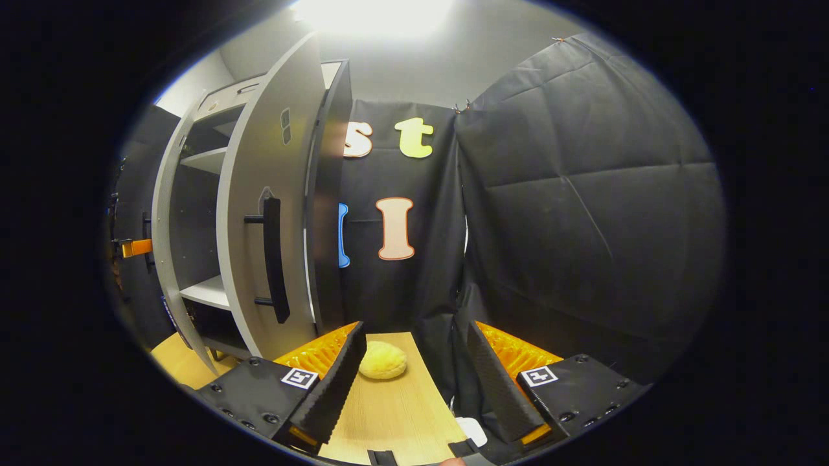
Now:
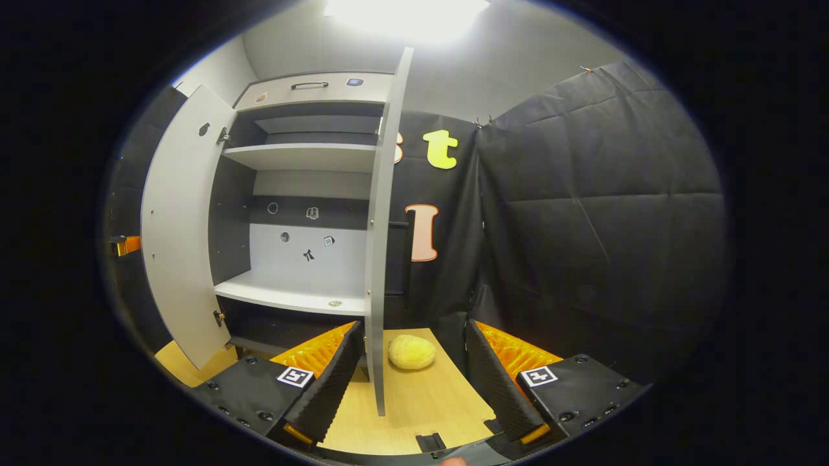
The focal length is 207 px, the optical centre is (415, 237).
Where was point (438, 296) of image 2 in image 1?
[419, 296]
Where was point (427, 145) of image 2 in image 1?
[399, 135]
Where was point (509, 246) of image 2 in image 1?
[492, 239]
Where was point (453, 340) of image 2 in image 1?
[438, 344]
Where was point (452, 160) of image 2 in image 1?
[427, 148]
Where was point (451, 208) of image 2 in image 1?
[429, 200]
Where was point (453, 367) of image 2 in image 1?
[427, 377]
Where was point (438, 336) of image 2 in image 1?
[419, 341]
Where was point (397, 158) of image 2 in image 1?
[366, 150]
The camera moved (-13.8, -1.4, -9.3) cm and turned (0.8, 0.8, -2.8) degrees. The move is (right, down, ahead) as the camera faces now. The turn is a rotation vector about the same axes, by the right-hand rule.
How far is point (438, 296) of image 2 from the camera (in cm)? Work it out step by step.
Same point in image 1: (419, 296)
Lens distortion: too large to triangulate
Depth ≈ 114.4 cm
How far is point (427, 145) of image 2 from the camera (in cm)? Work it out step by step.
Same point in image 1: (399, 135)
Lens distortion: too large to triangulate
Depth ≈ 109.2 cm
